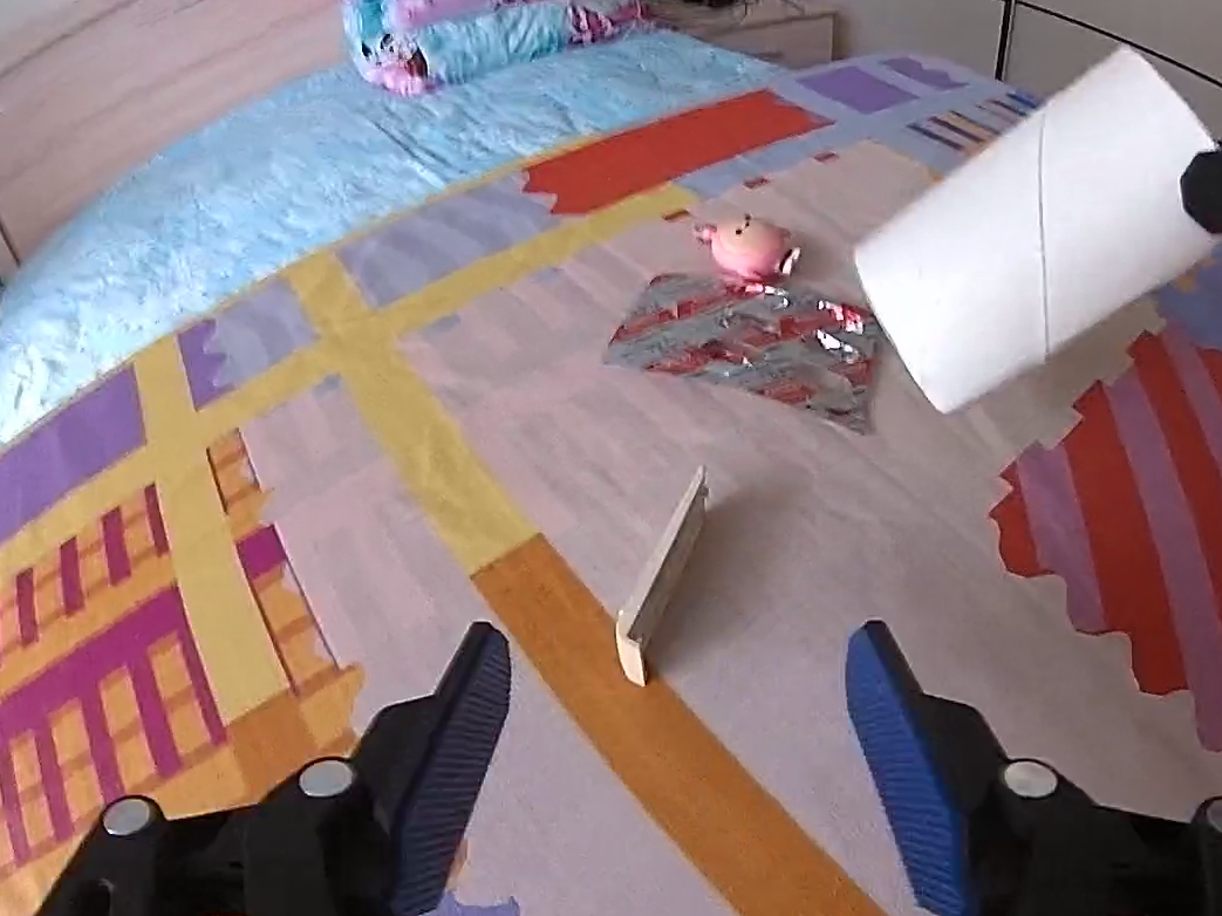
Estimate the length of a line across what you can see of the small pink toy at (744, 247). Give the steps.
Actual size: about 4.1 cm
Endpoints: (698, 232), (795, 265)
Size in pixels = sqrt((795 - 698)^2 + (265 - 232)^2) = 102 px
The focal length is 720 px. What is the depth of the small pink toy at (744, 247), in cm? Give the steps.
Depth = focal length * actual size / size in pixels = 720 * 4.1 / 102 = 28.9 cm
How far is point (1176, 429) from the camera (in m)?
0.232
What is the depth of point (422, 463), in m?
0.228
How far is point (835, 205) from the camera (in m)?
0.326
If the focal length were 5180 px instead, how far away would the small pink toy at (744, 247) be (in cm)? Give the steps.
Depth = focal length * actual size / size in pixels = 5180 * 4.1 / 102 = 208.2 cm
